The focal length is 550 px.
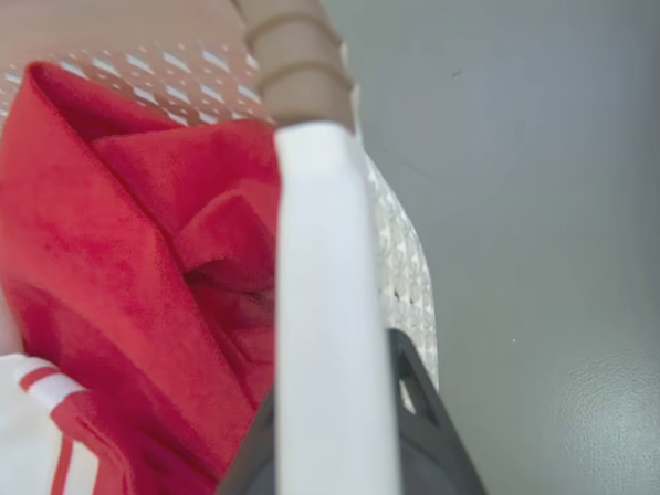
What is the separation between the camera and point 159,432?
0.505 feet

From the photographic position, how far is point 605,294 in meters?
0.206

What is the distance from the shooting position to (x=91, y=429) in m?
0.148

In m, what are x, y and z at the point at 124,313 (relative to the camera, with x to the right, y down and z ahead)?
(-0.059, 0.019, 0.152)

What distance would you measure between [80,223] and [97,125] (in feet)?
0.128

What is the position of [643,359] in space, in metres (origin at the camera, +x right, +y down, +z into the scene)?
(0.118, 0.042, 0.197)

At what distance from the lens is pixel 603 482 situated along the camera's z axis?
19.4cm

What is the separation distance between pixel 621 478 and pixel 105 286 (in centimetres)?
19.3

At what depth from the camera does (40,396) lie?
0.159 m

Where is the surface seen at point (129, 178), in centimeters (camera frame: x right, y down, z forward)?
(-6.1, -2.1, 16.7)

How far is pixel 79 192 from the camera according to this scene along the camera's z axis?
161 mm

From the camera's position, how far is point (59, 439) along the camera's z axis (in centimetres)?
15.7

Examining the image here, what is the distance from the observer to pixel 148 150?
161mm

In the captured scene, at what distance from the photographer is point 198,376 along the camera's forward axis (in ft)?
0.489
